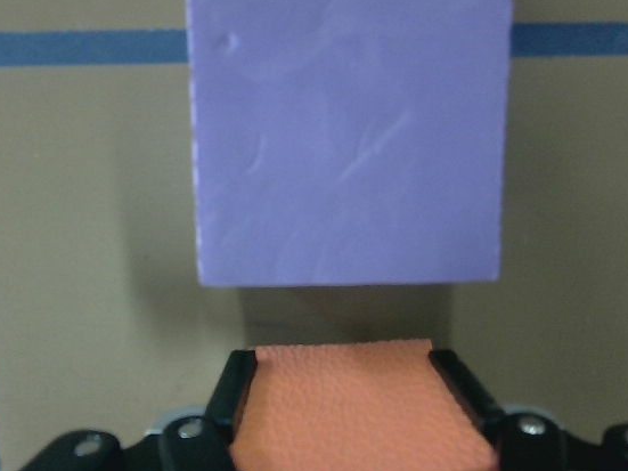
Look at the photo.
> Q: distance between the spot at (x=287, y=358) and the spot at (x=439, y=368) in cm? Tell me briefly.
4.2 cm
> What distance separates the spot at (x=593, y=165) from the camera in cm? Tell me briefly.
16.9 cm from the camera.
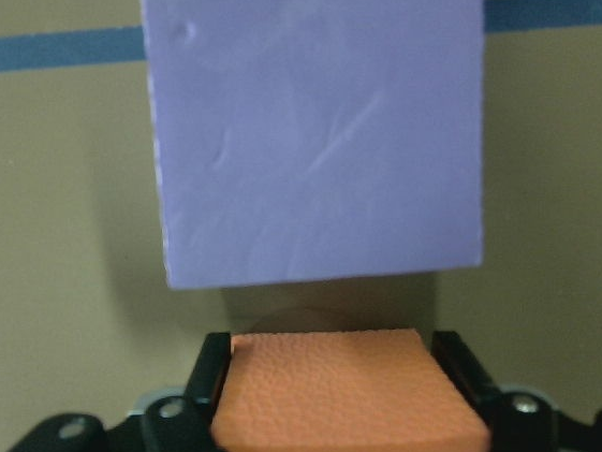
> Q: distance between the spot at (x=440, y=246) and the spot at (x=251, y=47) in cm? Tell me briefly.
5.1 cm
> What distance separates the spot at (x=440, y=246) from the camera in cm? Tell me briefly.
9.7 cm from the camera.
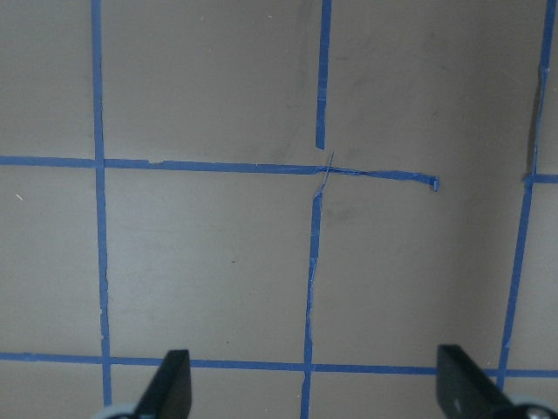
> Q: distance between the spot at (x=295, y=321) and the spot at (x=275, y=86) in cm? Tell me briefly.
27.3 cm
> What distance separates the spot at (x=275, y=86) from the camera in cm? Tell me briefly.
43.8 cm from the camera.
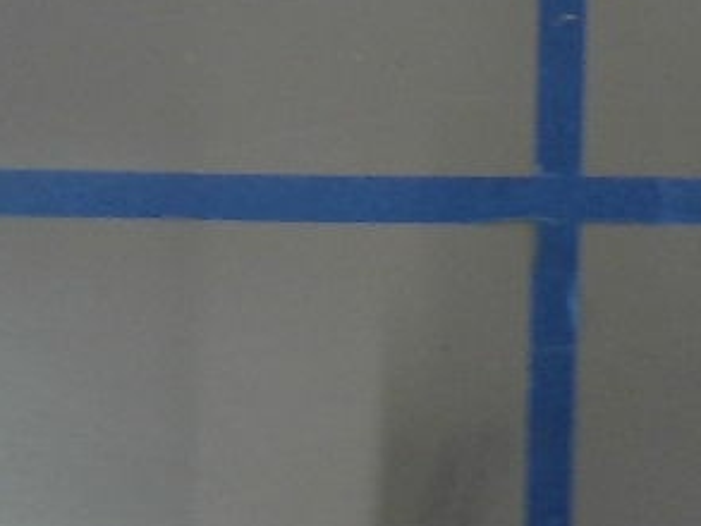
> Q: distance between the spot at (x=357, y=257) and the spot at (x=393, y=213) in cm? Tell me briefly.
1.2 cm
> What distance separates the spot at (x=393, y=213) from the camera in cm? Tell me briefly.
23.6 cm from the camera.
